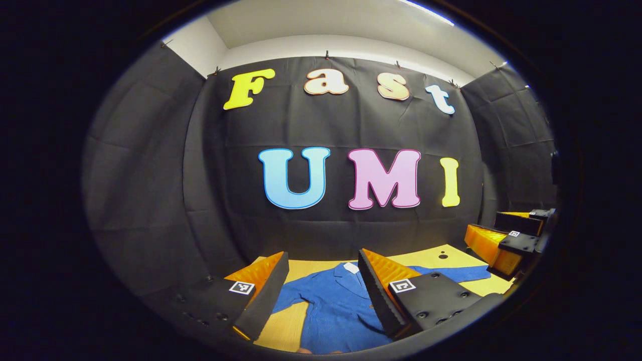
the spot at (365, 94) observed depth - 68.0 cm.
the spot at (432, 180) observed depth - 69.8 cm.
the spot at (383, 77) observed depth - 67.9 cm.
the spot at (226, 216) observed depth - 72.5 cm.
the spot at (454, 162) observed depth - 68.5 cm.
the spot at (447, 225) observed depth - 69.7 cm.
